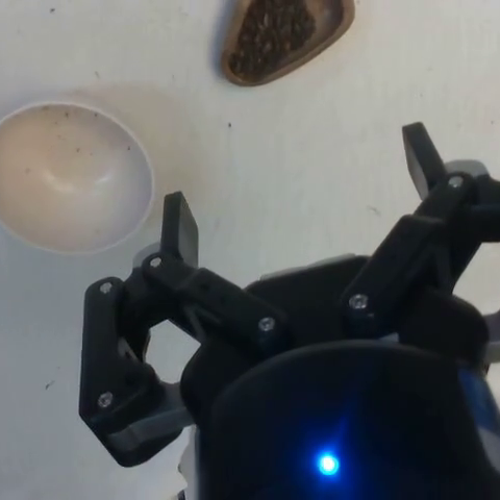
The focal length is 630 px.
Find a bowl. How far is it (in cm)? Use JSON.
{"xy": [67, 179], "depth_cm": 48.6}
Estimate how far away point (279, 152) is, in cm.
49.1
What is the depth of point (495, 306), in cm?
59.8
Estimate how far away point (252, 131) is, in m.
0.48
